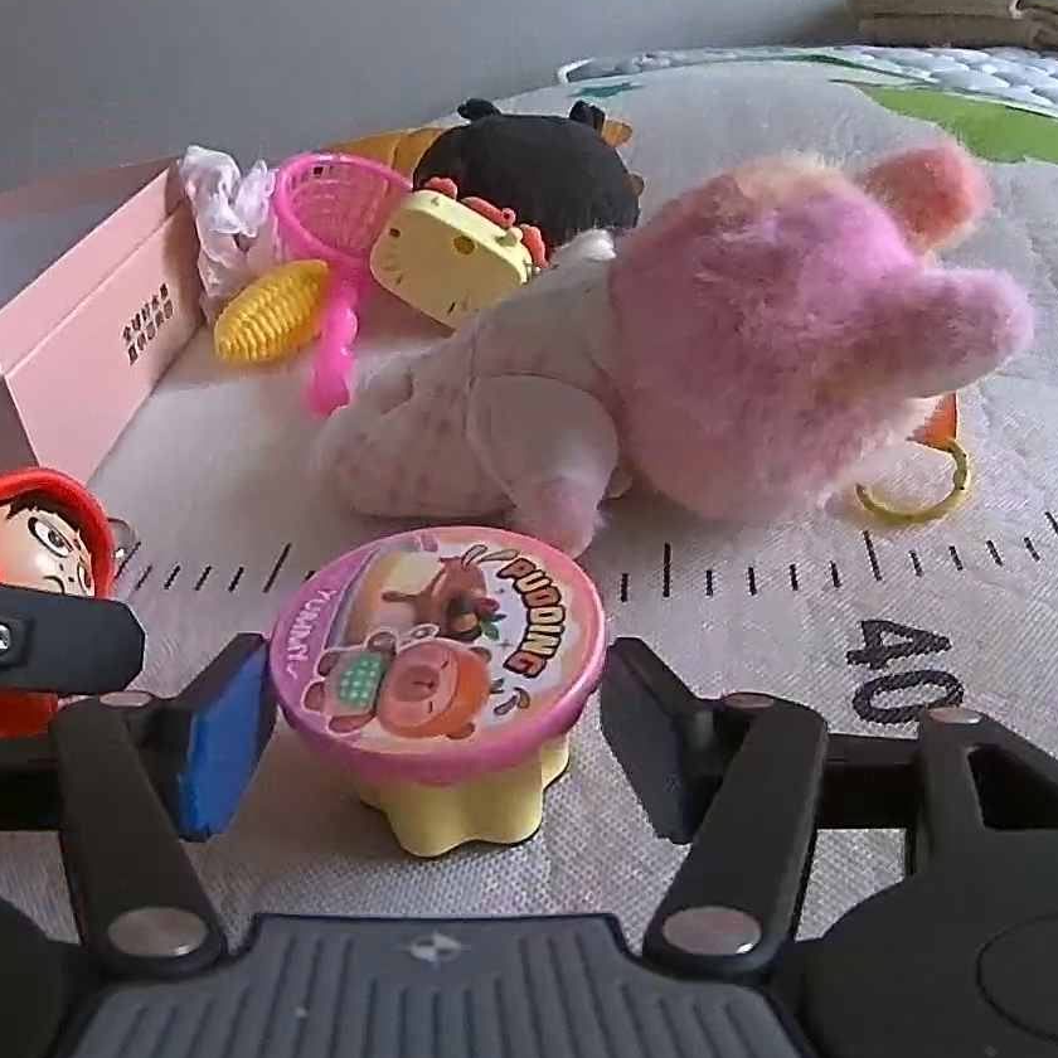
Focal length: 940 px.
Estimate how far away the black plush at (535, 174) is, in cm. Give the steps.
Real size ≈ 7.6 cm
Edge pixels: (414, 173), (630, 175)
Size in the image = sqrt((630 - 414)^2 + (175 - 173)^2) = 216 px
Depth = focal length * real size / size in the image = 940 * 7.6 / 216 = 33.1 cm
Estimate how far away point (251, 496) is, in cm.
23.3
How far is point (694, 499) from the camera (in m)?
0.169
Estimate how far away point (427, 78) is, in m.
1.073
